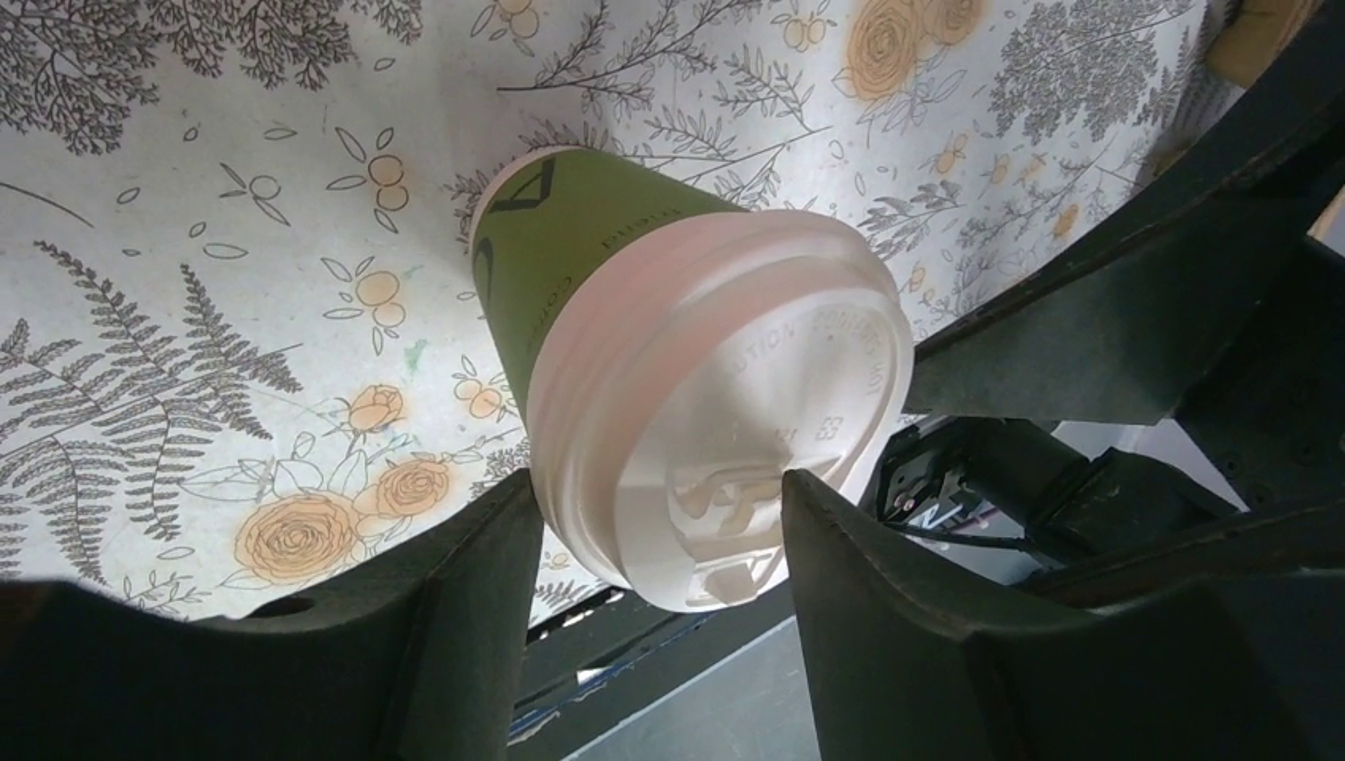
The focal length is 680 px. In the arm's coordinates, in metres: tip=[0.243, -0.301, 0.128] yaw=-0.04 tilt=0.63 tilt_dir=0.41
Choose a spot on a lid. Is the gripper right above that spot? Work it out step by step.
Lid: pixel (758, 392)
Going straight down, the gripper lands at: (665, 473)
Error right in the picture ≈ 0.014 m
Error up in the picture ≈ 0.025 m
Picture right, in the arm's axes = (cos(yaw), sin(yaw)) = (cos(-0.04), sin(-0.04)) = (0.999, -0.040)
Picture up, in the arm's axes = (-sin(yaw), cos(yaw)) = (0.040, 0.999)
Move = error right × picture right + error up × picture up = 0.014 × (0.999, -0.040) + 0.025 × (0.040, 0.999) = (0.015, 0.024) m
New position = tip + move = (0.243, -0.301) + (0.015, 0.024) = (0.258, -0.277) m
Distance to move = √(0.015² + 0.024²) = 0.028 m
Lined up (within 0.02 m)? 0.028 ≥ 0.02, so no
